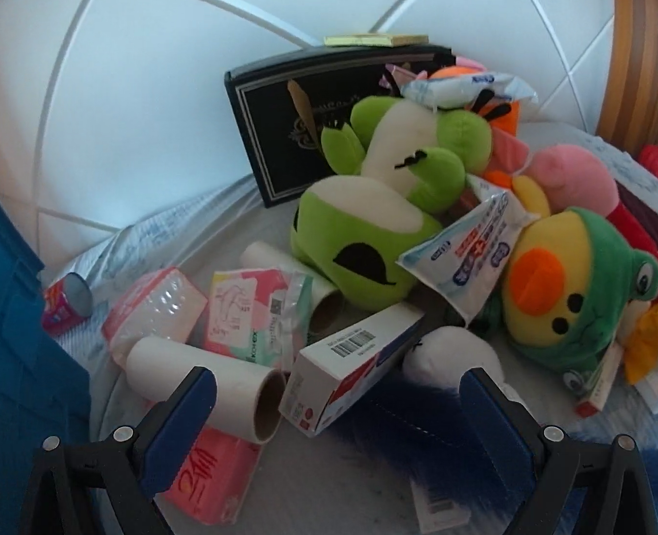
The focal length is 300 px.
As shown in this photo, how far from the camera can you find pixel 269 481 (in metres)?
0.180

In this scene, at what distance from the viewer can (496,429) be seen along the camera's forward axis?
0.075 meters

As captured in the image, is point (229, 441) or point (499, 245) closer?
point (229, 441)

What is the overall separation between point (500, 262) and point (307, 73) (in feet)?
0.895

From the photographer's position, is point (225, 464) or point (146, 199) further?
point (146, 199)

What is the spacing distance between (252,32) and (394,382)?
1.511 ft

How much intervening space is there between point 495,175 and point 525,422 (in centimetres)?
21.2

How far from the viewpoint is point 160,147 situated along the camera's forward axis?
1.306ft

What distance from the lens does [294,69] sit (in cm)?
27.6

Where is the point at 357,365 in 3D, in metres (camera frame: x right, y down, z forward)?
(0.012, 0.044, 0.128)

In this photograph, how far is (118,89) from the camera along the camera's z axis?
0.304m

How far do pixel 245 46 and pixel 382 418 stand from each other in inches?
18.57

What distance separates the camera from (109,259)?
0.401 meters

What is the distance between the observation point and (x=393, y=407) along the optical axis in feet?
0.561

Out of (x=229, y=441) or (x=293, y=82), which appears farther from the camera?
(x=293, y=82)

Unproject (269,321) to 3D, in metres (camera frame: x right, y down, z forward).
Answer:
(-0.039, 0.035, 0.191)

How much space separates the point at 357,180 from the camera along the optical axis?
0.235 meters

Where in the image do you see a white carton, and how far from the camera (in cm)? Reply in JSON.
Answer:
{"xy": [344, 363], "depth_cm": 12.6}
